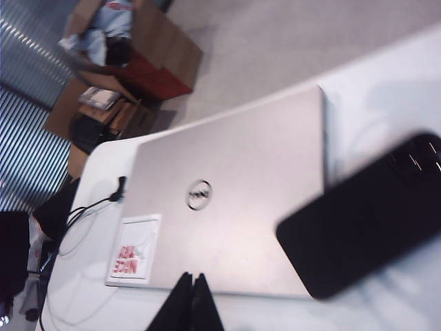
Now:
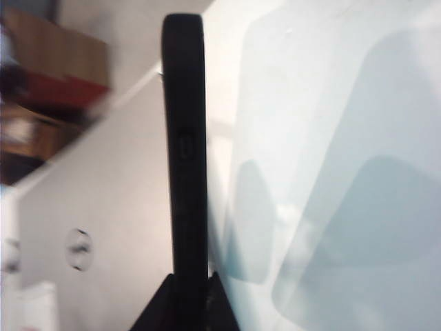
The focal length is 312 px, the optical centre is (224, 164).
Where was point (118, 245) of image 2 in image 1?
[239, 199]
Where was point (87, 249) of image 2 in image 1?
[206, 196]
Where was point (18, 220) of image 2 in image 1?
[137, 161]
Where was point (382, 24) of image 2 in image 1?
out of view
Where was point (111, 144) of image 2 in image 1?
[255, 126]
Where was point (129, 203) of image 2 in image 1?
[260, 172]
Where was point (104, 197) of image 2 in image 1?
[236, 162]
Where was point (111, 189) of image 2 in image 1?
[244, 158]
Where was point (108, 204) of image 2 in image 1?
[238, 168]
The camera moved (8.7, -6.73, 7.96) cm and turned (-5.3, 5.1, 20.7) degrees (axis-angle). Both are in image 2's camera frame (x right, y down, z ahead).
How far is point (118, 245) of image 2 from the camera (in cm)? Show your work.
In image 1: (239, 199)
Lens distortion: small
Without the rotation = (239, 199) rotated by (5.3, -5.1, -20.7) degrees = (218, 168)
Parallax in x = 218 - 118 = 100 px
Pixels from centre = 218 - 224 = -6 px
Depth = (focal length · move right - pixels from centre · move ahead) / parallax = (312 · 8.7 - (-6) · 7.96) / 100 = (2714.4 - (-47.76)) / 100 = 2762.16 / 100 = 27.6 cm
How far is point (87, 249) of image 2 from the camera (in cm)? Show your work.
In image 1: (206, 196)
Lens distortion: small
Without the rotation = (206, 196) rotated by (5.3, -5.1, -20.7) degrees = (186, 177)
Parallax in x = 186 - 87 = 99 px
Pixels from centre = 186 - 224 = -38 px
Depth = (focal length · move right - pixels from centre · move ahead) / parallax = (312 · 8.7 - (-38) · 7.96) / 99 = (2714.4 - (-302.48)) / 99 = 3016.88 / 99 = 30.5 cm
